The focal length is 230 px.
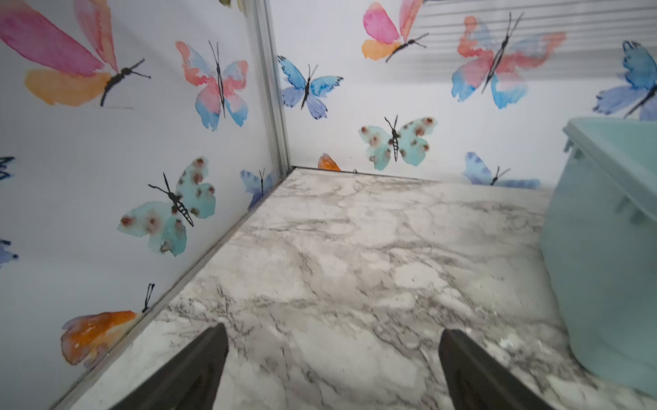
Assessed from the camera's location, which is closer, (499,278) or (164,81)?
(499,278)

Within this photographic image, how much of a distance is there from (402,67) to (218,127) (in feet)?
1.085

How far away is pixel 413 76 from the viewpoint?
0.410 m

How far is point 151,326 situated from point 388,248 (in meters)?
0.272

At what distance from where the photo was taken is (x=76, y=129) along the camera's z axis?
220 millimetres

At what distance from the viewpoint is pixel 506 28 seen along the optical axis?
35.1cm

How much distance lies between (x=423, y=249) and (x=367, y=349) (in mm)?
145

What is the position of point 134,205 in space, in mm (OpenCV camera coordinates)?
(-235, -4, 275)

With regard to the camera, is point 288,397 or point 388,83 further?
point 388,83

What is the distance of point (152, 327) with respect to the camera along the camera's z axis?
0.229 metres

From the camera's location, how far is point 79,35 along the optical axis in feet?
0.703

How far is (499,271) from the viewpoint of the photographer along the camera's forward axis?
0.267 meters

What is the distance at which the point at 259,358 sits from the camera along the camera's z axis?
202 mm

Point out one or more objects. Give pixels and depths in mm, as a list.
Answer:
- box wall (604, 248): 168 mm

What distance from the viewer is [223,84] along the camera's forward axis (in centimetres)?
37.5

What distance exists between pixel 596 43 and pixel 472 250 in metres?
0.342

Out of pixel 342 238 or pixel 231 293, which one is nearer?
pixel 231 293

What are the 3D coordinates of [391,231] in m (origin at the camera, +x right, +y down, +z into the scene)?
(0.087, 0.031, 0.331)
